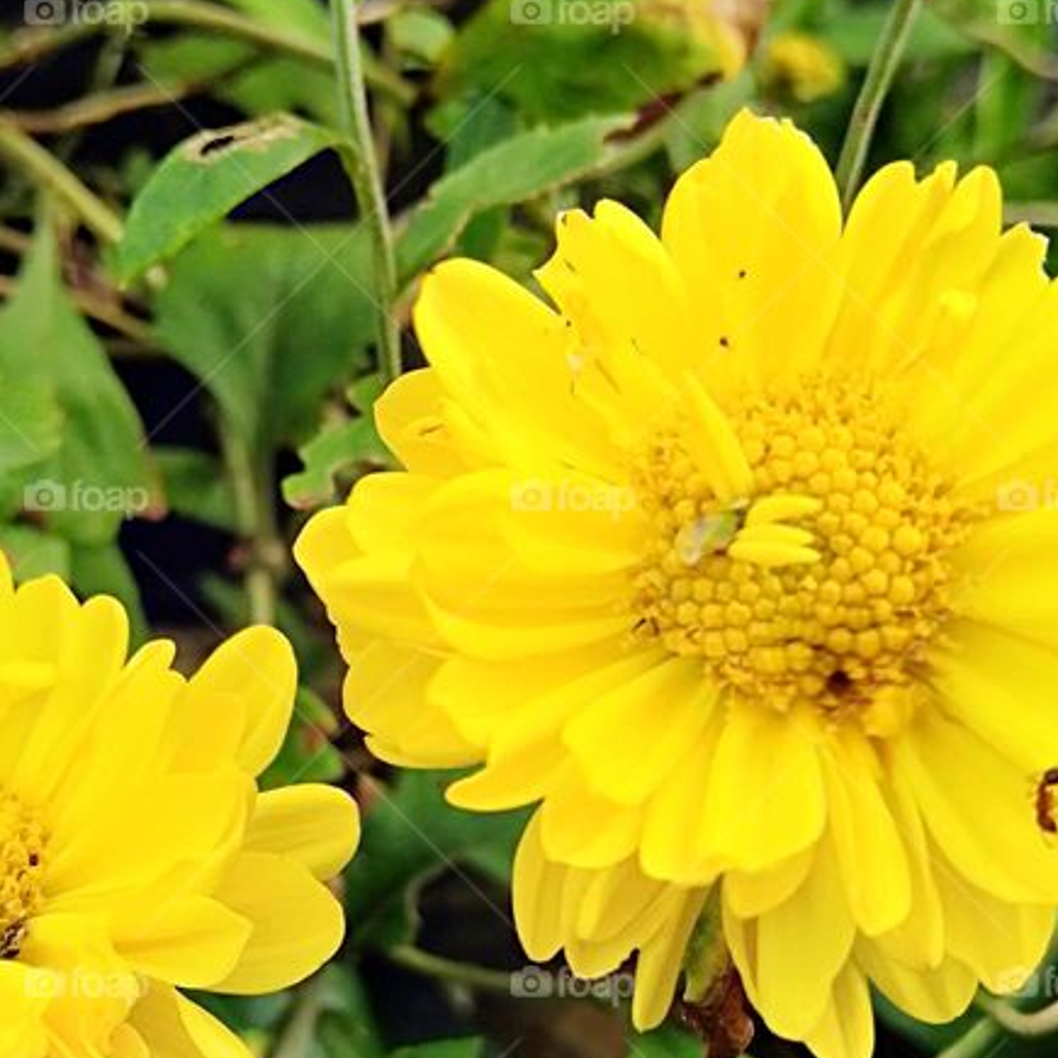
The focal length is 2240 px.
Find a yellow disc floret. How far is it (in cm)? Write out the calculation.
Pixel: (801, 553)
Edge pixels: (650, 529), (949, 575)
Size in the image = √((949 − 650)² + (575 − 529)²) = 303 px
Real size ≈ 1.9 cm
Distance from the camera = focal length × real size / size in the image = 2240 × 1.9 / 303 = 14.0 cm
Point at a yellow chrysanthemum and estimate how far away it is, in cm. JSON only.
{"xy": [815, 582], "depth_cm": 13.8}
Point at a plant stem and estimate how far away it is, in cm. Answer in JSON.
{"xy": [361, 110], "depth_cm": 16.7}
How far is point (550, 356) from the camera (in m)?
0.141
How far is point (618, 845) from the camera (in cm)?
13.0
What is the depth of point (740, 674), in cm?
13.9
